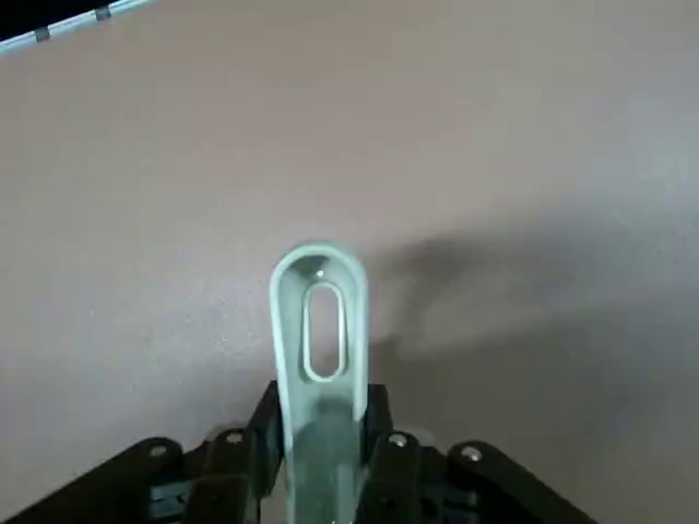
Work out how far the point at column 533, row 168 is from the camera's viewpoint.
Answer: 22.2 centimeters.
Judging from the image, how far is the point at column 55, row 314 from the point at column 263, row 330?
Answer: 12.0 centimeters.
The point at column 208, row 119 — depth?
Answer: 23.8 centimeters.
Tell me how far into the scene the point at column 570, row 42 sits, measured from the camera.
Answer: 22.6 centimeters.
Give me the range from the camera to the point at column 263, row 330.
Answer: 22.7 centimeters.
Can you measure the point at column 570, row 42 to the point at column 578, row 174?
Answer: 7.3 centimeters.
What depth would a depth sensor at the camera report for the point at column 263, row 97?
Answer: 23.7 centimeters.
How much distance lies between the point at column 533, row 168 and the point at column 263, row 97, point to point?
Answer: 15.2 centimeters.
